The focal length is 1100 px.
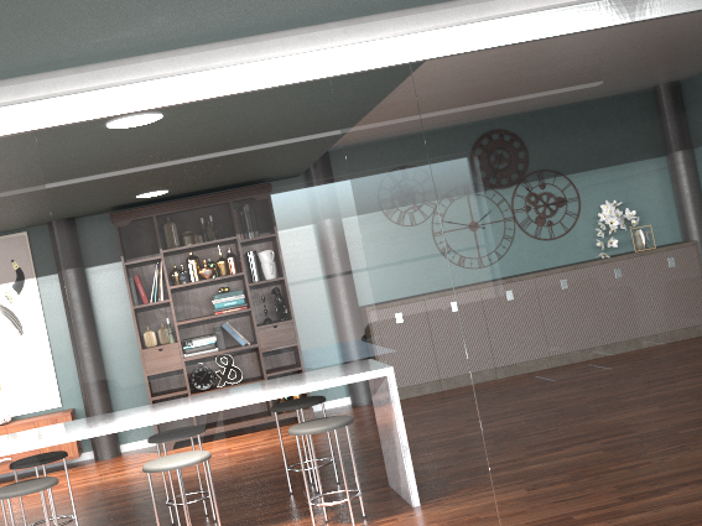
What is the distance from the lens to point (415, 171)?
3.73 metres

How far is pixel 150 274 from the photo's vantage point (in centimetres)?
358

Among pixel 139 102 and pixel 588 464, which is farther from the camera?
pixel 588 464

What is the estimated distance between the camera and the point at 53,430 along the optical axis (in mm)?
3526

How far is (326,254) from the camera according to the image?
3673 millimetres

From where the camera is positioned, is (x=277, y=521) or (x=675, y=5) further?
(x=675, y=5)

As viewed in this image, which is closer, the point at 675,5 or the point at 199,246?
the point at 199,246

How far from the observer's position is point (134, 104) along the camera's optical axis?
3565 millimetres

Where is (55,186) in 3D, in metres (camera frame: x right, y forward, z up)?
(-0.97, 3.54, 0.25)

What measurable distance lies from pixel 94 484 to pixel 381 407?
982 mm

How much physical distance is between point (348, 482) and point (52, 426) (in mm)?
994

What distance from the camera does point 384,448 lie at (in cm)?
369

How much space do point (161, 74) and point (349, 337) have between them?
106 cm

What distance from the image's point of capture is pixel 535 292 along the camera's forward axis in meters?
3.78

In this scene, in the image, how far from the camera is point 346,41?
3.61 m

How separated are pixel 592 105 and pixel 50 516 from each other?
2.29m

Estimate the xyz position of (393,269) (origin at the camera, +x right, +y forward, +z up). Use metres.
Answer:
(0.14, 3.71, -0.02)

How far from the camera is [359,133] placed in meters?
3.70

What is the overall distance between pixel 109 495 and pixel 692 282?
211cm

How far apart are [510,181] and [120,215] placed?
1320mm

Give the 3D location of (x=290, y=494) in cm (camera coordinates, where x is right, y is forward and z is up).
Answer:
(-20, 363, -77)
